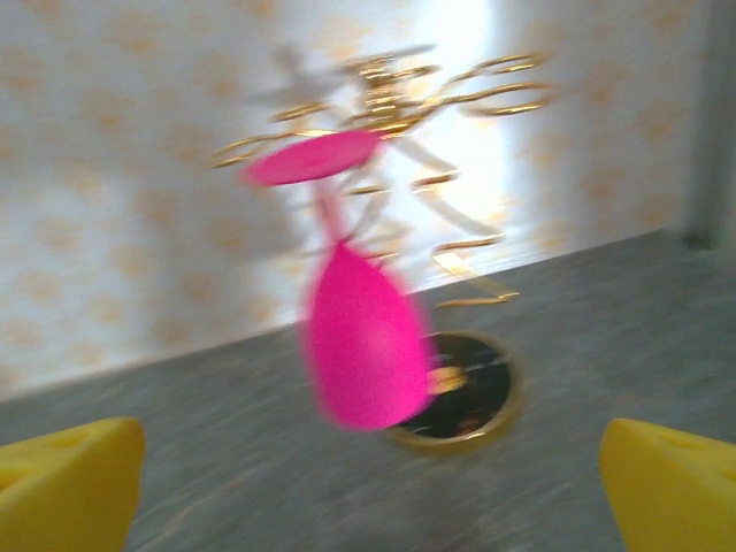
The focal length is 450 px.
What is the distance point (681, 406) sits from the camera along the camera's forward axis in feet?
1.298

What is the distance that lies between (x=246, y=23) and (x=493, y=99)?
295mm

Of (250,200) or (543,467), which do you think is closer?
(543,467)

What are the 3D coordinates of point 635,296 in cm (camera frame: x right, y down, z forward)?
(31.3, 2.8, 53.2)

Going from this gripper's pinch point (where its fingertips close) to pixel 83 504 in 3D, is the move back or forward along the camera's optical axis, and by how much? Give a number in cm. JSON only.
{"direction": "back", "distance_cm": 1.8}

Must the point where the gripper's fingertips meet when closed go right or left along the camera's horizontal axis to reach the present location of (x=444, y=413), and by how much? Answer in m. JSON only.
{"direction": "right", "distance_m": 0.069}

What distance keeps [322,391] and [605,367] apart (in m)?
0.319

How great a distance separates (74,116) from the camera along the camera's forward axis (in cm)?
52.2

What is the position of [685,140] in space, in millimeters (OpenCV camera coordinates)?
(403, -169, 572)

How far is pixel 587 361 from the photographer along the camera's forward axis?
0.466 metres

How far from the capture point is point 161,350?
684 millimetres

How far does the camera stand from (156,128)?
1.747ft

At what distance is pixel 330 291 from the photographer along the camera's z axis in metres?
0.261

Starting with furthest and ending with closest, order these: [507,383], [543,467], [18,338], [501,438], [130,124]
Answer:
[18,338] > [130,124] > [507,383] > [501,438] > [543,467]

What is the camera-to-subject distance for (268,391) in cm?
55.4

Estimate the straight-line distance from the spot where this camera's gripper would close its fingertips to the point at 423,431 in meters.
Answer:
0.350

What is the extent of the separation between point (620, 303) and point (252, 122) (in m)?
0.487

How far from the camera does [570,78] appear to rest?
1.736 feet

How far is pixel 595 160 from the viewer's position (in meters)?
0.581

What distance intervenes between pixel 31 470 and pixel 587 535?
1.220ft

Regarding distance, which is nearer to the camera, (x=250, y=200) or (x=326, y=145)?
(x=326, y=145)

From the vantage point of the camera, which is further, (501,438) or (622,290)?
(622,290)

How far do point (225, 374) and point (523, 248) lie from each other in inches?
17.65

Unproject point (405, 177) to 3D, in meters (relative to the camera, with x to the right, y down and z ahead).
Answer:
(0.043, -0.123, 0.586)

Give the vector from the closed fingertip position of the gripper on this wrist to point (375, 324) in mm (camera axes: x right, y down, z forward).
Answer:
(1, -5, 165)

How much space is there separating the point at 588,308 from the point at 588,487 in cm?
23.4

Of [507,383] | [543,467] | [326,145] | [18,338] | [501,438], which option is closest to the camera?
[326,145]
